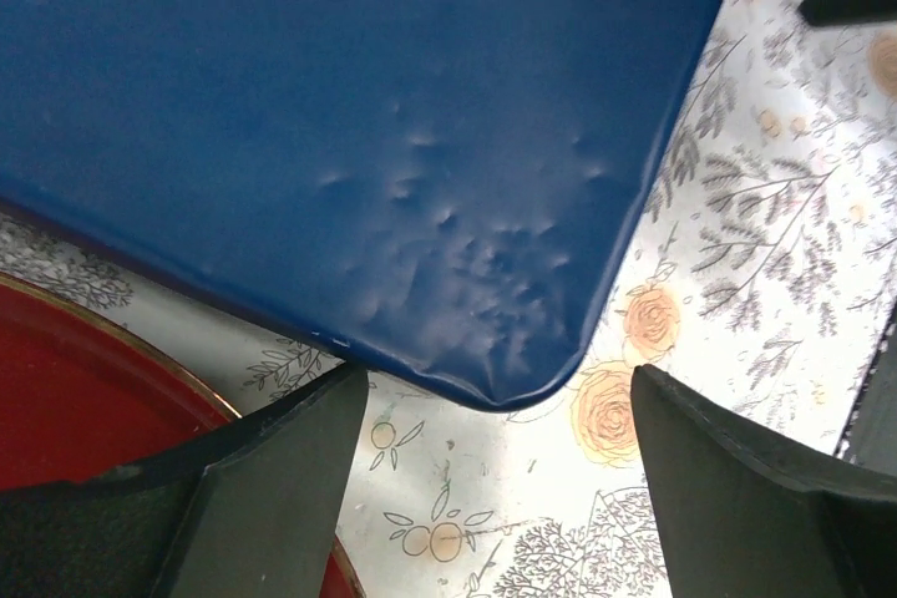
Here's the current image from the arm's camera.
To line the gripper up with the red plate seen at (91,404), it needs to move 111 mm left.
